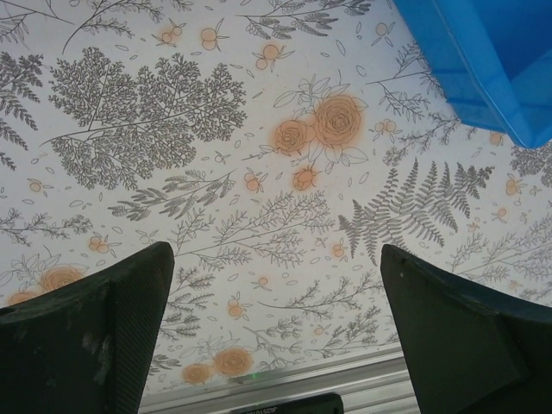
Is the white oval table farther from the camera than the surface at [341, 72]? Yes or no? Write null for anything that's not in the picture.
null

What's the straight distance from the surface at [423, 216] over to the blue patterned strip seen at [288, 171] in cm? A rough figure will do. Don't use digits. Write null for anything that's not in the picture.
null

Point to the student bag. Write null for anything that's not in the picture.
null

